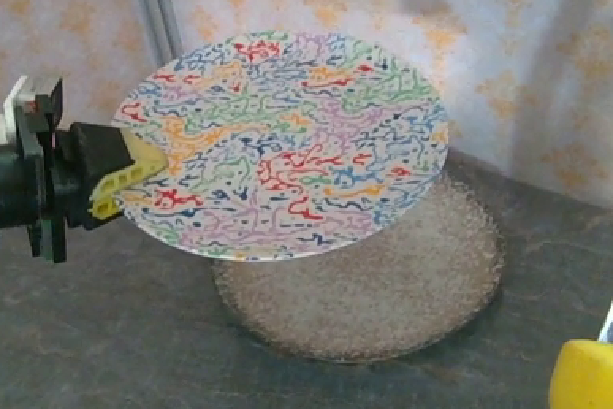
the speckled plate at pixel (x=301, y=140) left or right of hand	right
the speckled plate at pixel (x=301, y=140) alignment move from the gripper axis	4 cm right; 12 cm down
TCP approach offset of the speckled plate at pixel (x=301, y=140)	34 cm
